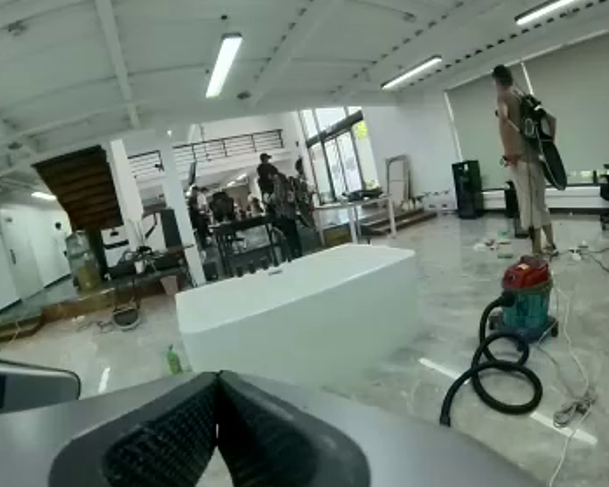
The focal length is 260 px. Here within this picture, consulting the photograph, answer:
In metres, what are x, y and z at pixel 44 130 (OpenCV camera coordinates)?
(-3.726, -1.784, 2.497)

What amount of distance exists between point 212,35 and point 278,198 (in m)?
2.508

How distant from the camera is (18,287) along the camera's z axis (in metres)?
3.243

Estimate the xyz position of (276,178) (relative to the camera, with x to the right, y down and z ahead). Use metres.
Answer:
(-0.432, -1.067, 4.336)

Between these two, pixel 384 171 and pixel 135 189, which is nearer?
pixel 135 189

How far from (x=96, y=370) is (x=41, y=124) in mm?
3443

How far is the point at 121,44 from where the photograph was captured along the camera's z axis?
185.0 centimetres

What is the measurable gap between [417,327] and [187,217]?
11.786 ft

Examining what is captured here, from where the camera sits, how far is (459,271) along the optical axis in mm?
2877

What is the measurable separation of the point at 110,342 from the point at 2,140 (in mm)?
3099

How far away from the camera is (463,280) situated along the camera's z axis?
2659mm

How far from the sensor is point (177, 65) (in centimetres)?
262.8

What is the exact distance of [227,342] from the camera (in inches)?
47.47

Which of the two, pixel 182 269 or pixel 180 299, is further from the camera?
pixel 182 269

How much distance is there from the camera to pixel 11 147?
205.8 centimetres

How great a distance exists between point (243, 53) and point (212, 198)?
2.507m

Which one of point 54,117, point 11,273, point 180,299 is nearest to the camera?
point 180,299

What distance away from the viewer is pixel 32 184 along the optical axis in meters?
3.526

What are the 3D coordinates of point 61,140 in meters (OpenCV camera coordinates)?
(-3.846, -1.779, 2.962)

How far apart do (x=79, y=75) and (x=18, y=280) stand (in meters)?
4.460

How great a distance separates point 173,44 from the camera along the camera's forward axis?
2232 millimetres

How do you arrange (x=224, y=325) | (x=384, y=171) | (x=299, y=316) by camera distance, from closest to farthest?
(x=224, y=325) < (x=299, y=316) < (x=384, y=171)

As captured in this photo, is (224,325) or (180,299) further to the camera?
(180,299)
